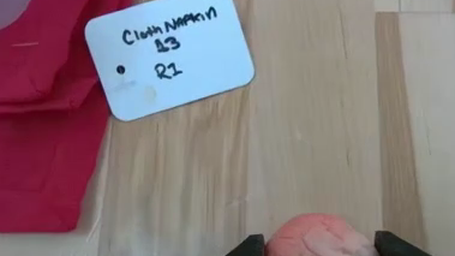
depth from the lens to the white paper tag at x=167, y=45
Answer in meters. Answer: 0.13 m.
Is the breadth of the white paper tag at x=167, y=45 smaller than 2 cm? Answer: No.
